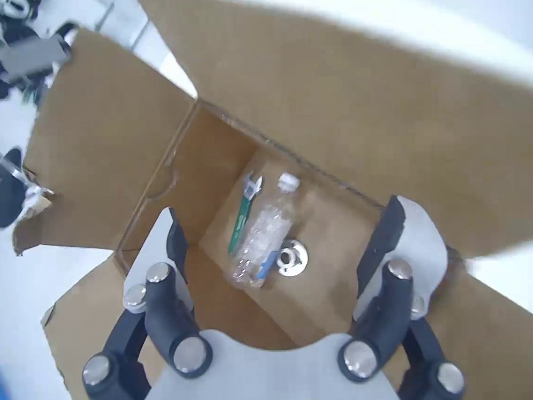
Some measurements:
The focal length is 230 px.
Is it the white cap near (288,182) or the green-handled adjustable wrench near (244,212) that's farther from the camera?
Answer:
The green-handled adjustable wrench is farther.
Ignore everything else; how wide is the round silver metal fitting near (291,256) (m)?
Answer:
0.045 m wide.
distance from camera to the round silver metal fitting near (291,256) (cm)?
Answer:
Maybe 34.2 cm.
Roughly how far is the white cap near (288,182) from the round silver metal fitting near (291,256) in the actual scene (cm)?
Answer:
Around 11.3 cm, point to point.
